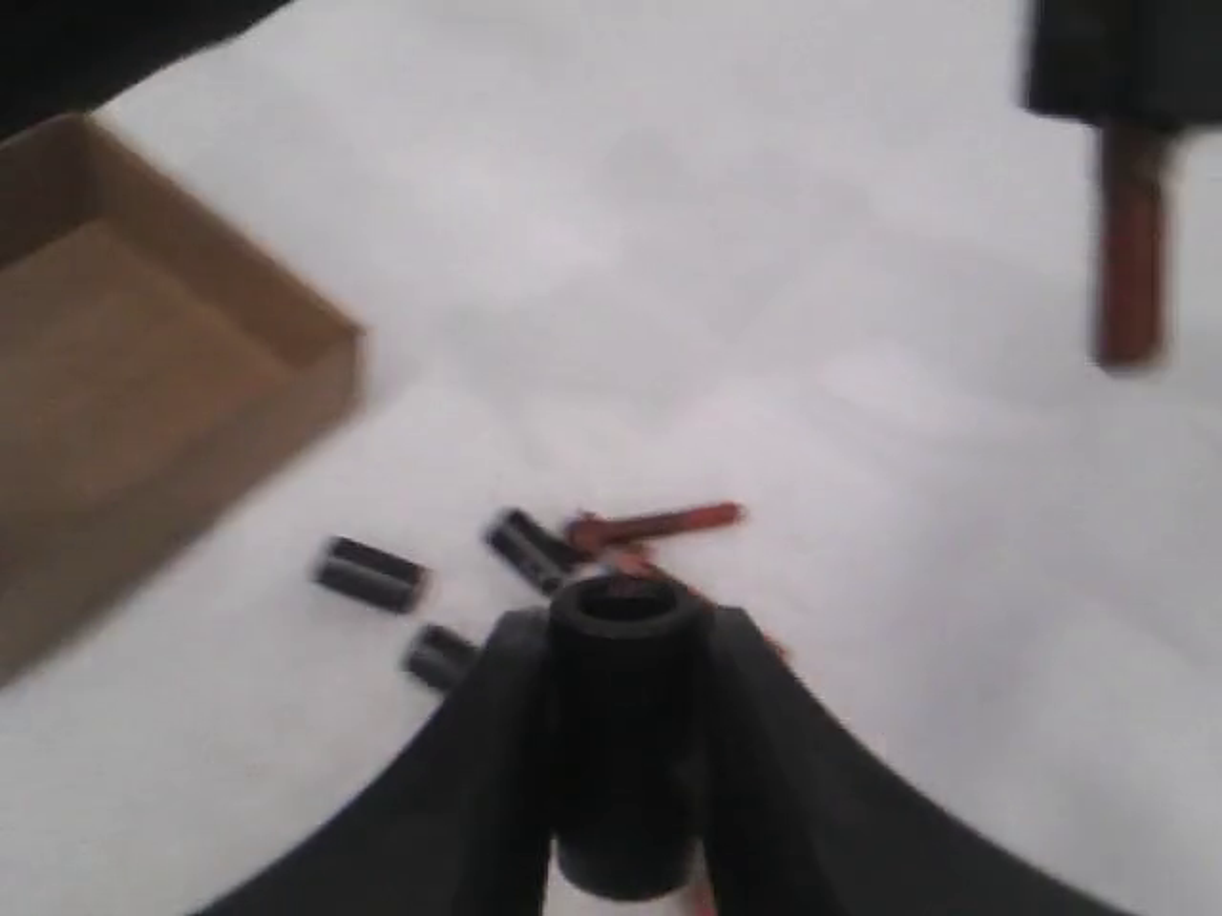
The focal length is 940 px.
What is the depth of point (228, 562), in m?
0.319
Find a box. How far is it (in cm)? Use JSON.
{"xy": [132, 384], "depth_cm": 35.3}
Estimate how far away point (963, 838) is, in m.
0.069
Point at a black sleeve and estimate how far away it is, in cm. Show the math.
Pixel: (623, 747)
Edge pixels: (558, 732), (698, 742)
Apparent span = √((698 - 558)² + (742 - 732)²) = 140 px
Actual span ≈ 1.6 cm
Depth = focal length × actual span / apparent span = 940 × 1.6 / 140 = 10.7 cm
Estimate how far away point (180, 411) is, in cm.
34.9
